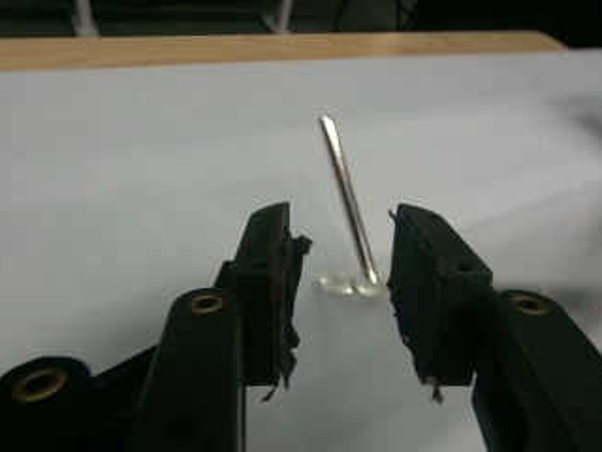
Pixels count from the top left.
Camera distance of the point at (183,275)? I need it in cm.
16.5 cm
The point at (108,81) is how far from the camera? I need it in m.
0.238 m
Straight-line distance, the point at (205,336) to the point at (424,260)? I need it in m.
0.046 m
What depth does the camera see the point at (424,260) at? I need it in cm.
8.3 cm
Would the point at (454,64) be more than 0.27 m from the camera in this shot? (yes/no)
yes
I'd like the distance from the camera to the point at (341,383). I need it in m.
0.150 m
